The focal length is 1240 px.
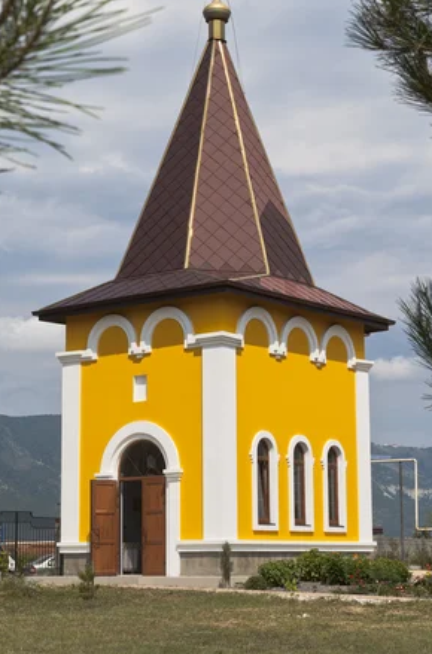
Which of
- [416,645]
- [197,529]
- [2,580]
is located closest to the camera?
[416,645]

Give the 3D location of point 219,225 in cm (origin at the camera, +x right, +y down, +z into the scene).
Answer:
(8, -222, 2707)

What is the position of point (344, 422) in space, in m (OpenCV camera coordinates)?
(2.97, 2.20, 28.60)

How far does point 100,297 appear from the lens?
26914 millimetres

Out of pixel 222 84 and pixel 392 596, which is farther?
pixel 222 84

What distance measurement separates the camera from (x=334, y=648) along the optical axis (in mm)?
13357

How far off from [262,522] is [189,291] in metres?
5.03

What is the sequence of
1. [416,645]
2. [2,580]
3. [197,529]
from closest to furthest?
[416,645], [2,580], [197,529]

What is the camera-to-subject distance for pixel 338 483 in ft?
92.5

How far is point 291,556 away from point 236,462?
2648mm

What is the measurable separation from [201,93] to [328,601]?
45.7ft

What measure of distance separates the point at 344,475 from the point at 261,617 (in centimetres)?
1184

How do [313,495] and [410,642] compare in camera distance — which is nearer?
[410,642]

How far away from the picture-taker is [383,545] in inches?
1453

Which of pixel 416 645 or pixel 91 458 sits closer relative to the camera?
pixel 416 645

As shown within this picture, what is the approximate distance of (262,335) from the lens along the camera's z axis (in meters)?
26.3

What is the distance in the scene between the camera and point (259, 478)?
26.0 m

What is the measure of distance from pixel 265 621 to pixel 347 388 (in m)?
13.2

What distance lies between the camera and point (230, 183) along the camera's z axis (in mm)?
27620

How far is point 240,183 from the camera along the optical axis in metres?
27.7

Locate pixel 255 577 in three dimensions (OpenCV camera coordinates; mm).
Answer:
(720, 4568, 22673)

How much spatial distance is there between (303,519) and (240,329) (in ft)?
14.9

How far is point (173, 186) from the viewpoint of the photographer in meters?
28.0
